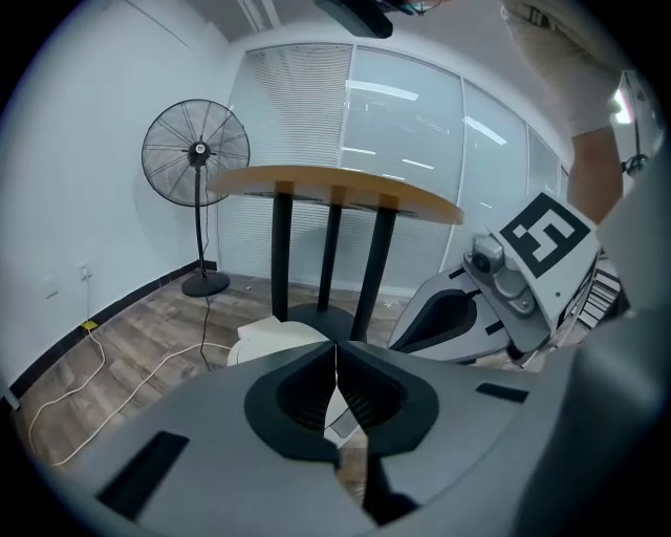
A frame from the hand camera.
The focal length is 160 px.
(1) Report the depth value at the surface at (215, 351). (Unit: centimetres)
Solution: That's 66.8 cm.
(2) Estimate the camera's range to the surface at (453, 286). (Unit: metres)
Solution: Around 0.142 m.
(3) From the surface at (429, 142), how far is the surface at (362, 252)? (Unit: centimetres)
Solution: It's about 120.8 cm.
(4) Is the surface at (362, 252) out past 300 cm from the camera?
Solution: No.
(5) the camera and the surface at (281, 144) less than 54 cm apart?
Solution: No.
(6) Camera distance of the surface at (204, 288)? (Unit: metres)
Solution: Looks like 1.087 m.
